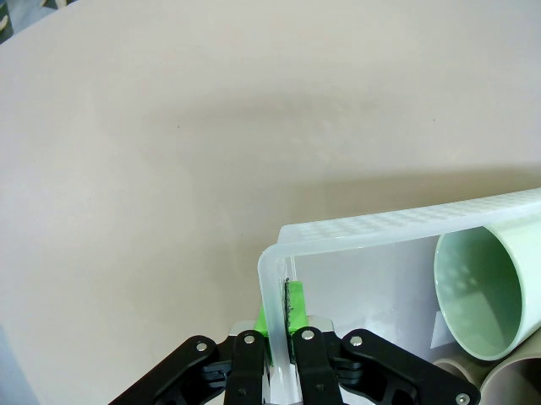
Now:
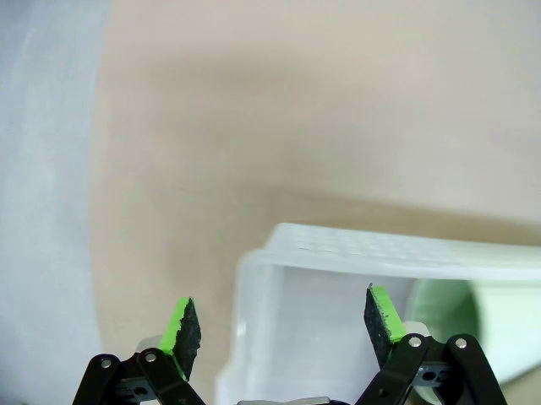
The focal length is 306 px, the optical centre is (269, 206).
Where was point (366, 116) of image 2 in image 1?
[25, 161]
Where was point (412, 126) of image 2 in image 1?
[43, 158]
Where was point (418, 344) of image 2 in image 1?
on the gripper
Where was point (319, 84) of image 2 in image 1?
[10, 151]
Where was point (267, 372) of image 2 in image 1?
[45, 330]
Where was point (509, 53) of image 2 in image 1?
[93, 68]
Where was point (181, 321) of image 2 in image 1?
on the gripper
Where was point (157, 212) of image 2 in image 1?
out of view
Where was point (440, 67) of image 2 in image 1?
[49, 112]
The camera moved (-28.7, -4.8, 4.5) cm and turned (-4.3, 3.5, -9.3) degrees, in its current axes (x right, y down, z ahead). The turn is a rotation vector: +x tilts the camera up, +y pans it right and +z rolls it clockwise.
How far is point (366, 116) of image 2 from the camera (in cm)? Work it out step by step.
Same point in image 1: (25, 161)
Lens distortion: too large to triangulate
Depth ≈ 15.9 cm
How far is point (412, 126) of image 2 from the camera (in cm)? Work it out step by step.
Same point in image 1: (43, 158)
Lens distortion: too large to triangulate
Depth ≈ 15.8 cm
